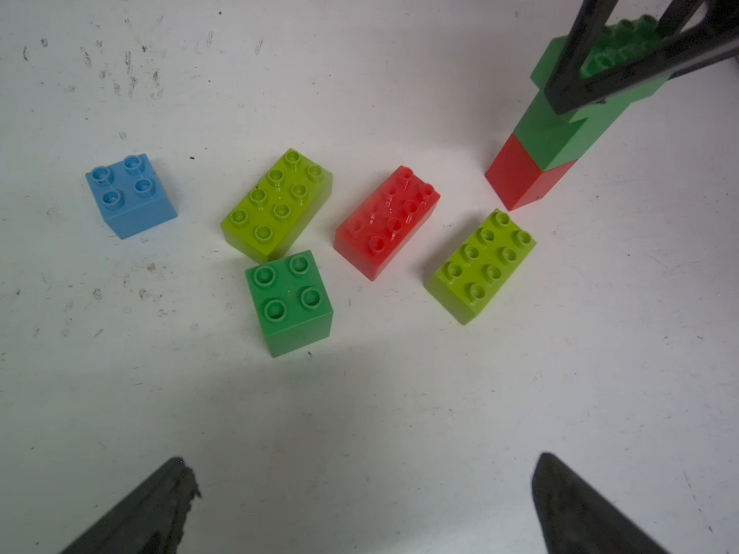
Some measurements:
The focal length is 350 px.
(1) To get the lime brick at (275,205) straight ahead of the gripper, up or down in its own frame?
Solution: Up.
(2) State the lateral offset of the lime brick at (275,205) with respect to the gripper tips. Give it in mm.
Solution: Left 50 mm.
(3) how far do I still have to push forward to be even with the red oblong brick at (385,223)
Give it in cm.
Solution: 12.9 cm.
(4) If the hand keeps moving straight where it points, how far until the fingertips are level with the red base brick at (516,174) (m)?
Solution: 0.165 m.
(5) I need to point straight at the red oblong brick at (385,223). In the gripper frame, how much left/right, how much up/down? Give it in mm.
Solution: Right 13 mm / up 24 mm.
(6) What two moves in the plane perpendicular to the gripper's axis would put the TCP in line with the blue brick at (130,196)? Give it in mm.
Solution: Left 123 mm / up 41 mm.
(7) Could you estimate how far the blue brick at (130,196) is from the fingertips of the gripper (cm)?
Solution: 17.6 cm.
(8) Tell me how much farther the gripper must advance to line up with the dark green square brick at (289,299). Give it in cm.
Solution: 7.0 cm.
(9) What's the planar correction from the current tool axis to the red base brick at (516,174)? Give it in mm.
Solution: Right 98 mm / up 42 mm.
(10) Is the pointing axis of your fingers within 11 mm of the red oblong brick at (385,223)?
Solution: No.
